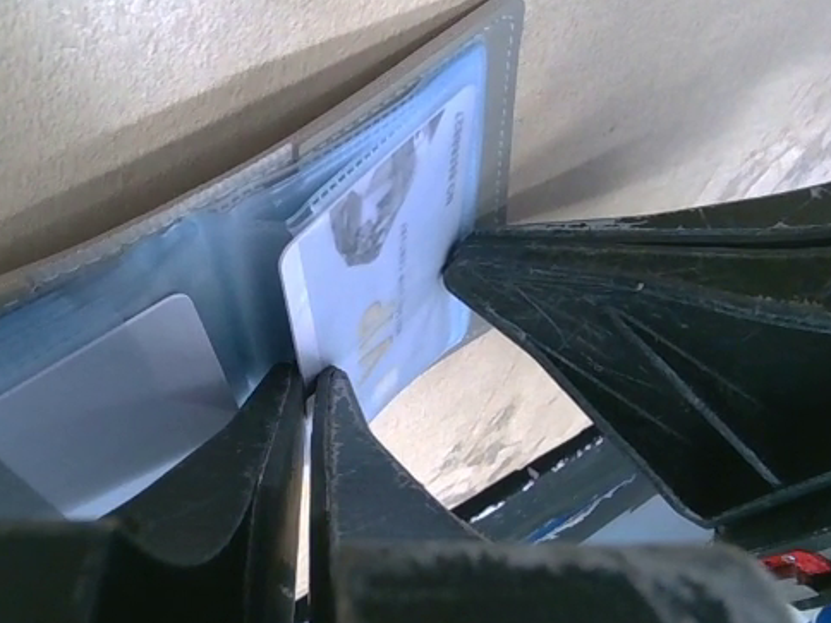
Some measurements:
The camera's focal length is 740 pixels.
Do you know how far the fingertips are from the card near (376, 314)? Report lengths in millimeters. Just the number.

20

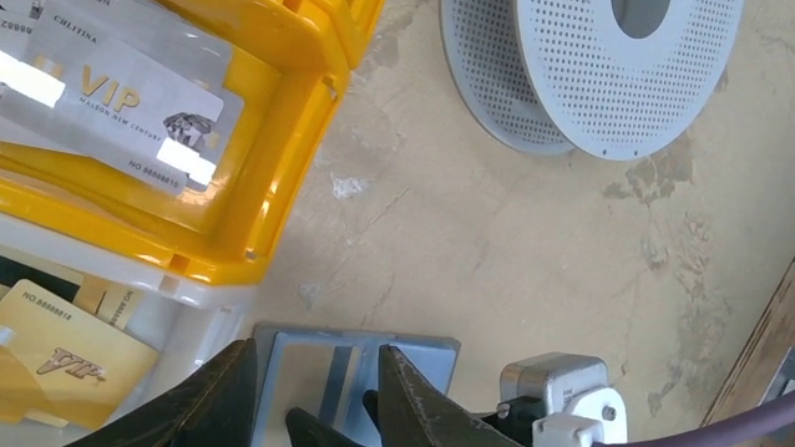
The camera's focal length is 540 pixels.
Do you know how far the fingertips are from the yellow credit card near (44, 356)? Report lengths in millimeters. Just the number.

176

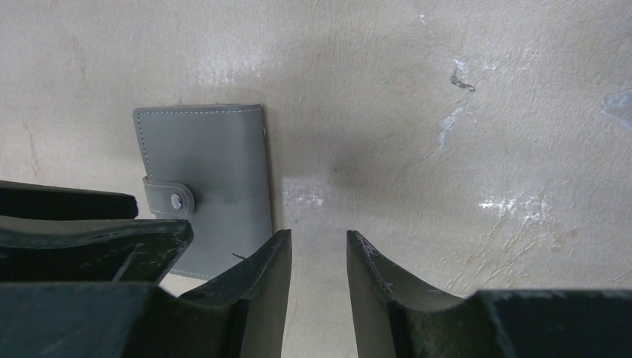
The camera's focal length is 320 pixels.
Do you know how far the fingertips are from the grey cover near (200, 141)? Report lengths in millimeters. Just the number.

91

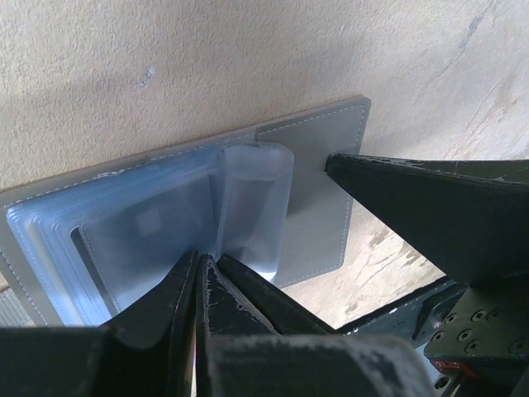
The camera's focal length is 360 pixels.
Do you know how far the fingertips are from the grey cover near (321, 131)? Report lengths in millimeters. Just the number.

78

